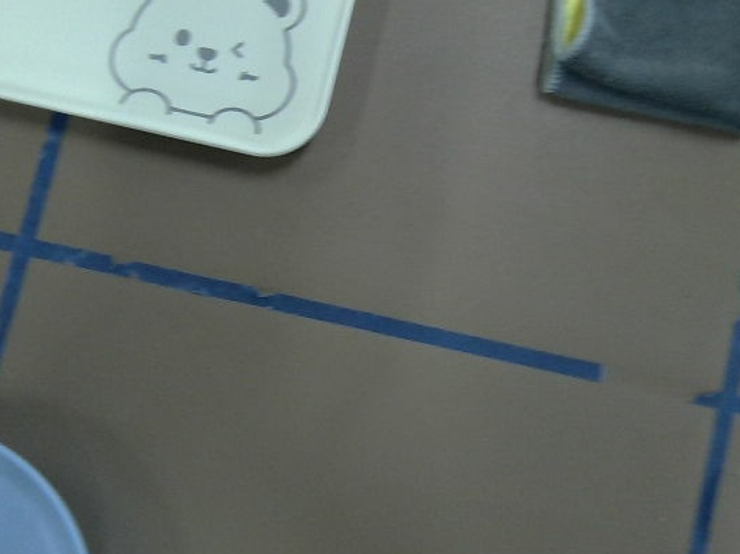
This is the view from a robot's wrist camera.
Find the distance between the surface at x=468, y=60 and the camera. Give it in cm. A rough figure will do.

The camera is 36 centimetres from the surface at x=468, y=60.

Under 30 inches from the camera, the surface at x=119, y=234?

Yes.

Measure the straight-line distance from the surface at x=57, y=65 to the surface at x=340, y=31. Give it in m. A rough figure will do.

About 0.16 metres apart.

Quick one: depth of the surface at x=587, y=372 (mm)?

Approximately 353 millimetres.

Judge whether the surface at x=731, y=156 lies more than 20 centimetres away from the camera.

Yes.

